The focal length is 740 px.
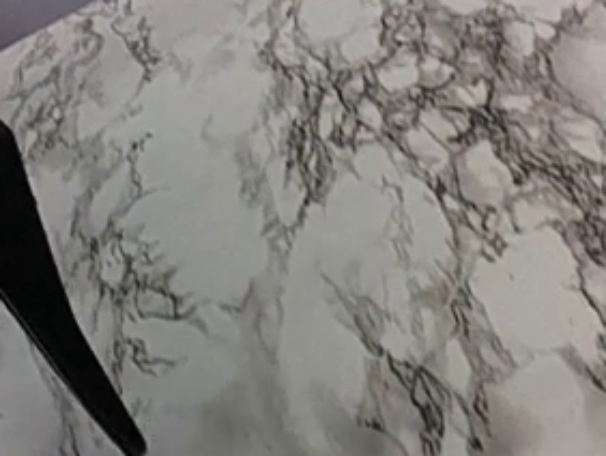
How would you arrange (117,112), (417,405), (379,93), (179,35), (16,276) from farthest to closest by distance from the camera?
(179,35)
(117,112)
(379,93)
(417,405)
(16,276)

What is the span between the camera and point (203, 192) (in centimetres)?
36.7

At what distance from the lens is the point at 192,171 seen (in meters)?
0.38

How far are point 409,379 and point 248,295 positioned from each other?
84mm

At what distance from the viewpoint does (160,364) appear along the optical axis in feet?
0.98

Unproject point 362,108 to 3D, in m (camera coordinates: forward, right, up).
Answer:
(0.370, 0.030, 0.060)

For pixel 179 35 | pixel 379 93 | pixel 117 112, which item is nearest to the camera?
pixel 379 93

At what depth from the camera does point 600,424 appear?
0.22 metres

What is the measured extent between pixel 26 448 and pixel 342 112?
0.722 ft

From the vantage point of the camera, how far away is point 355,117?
0.37m

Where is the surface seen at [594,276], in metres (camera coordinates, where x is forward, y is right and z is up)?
(0.259, 0.107, -0.016)

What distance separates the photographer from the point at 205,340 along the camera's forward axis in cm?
30.0

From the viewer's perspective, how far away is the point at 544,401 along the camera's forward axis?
0.23 metres

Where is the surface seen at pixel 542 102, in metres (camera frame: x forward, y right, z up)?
(0.331, 0.111, 0.060)

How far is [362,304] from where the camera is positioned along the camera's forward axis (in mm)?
287

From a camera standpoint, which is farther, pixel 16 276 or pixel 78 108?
pixel 78 108

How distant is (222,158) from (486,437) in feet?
0.68

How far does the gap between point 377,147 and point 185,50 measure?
0.19 m

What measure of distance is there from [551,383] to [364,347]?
2.80 inches

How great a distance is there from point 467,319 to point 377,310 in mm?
35

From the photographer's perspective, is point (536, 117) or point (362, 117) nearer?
point (536, 117)

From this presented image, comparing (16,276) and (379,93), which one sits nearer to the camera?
(16,276)

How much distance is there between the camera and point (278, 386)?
0.895ft
